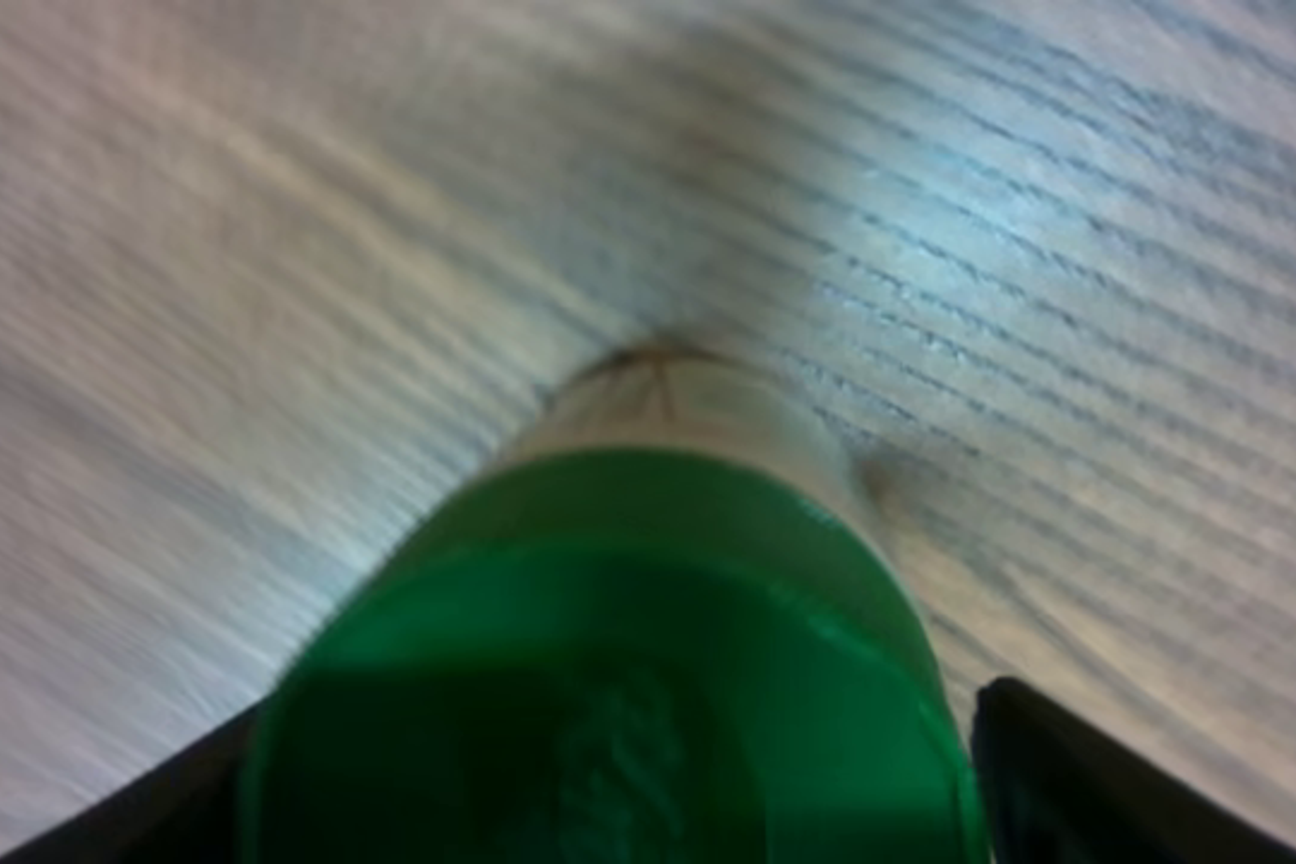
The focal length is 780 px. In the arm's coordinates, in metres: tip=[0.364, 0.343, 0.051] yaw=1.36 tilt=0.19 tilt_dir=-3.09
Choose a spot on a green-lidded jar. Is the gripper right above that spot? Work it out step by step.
Green-lidded jar: at (618, 682)
Spot straight below the gripper: (697, 543)
Offset right in the picture ≈ -0.003 m
Offset up in the picture ≈ 0.023 m, ignoring height (the point only appears below the landing spot because of the viewpoint)
Picture right, in the arm's axes = (cos(yaw), sin(yaw)) = (cos(1.36), sin(1.36)) = (0.209, 0.978)
Picture up, in the arm's axes = (-sin(yaw), cos(yaw)) = (-0.978, 0.209)
Move = offset right × picture right + offset up × picture up = -0.003 × (0.209, 0.978) + 0.023 × (-0.978, 0.209) = (-0.023, 0.002) m
New position = tip + move = (0.364, 0.343) + (-0.023, 0.002) = (0.341, 0.345) m
Length of the move = √((-0.023)² + 0.002²) = 0.023 m
Lined up (within 0.02 m)? 0.023 ≥ 0.02, so no
